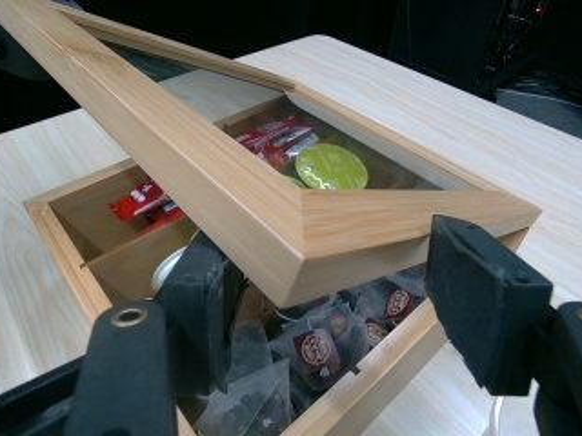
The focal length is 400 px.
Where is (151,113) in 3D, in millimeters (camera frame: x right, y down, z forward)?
(-38, -28, 108)

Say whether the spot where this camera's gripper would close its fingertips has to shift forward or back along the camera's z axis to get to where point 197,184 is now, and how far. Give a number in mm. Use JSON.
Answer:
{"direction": "back", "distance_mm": 26}

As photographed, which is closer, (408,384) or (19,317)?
(408,384)

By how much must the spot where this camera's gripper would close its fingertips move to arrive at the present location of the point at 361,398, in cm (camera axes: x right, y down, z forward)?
(1.8, 7.1, 5.6)

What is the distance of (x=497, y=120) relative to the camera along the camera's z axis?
47.7 centimetres

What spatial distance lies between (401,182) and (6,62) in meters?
0.231

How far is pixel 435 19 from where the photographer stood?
1.602 m

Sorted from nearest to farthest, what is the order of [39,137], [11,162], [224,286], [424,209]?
[224,286] < [424,209] < [11,162] < [39,137]

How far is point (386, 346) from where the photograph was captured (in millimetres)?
184

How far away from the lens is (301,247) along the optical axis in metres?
0.071

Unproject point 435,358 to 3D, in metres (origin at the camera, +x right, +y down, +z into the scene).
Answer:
(0.095, 0.093, 0.257)

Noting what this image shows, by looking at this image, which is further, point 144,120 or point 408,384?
point 408,384

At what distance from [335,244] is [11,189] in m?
0.409

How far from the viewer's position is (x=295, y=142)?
28.9 cm

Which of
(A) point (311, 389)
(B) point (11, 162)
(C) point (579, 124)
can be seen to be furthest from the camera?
(C) point (579, 124)

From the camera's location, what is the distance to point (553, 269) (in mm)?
310

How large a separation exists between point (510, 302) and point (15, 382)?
11.45 inches

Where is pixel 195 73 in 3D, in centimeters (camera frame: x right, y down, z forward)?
(-6.4, -9.7, 26.7)

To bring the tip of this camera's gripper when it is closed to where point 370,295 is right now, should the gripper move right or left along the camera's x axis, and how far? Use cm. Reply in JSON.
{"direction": "right", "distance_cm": 3.7}

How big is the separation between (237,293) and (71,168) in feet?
1.266

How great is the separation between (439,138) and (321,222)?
1.334ft

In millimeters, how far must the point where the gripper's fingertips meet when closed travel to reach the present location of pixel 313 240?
37

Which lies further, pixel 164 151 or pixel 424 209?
pixel 424 209

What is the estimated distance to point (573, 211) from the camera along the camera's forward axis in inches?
14.17

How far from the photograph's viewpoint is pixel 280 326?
0.767 ft

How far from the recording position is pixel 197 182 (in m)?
0.086

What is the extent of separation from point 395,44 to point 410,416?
1.827 m
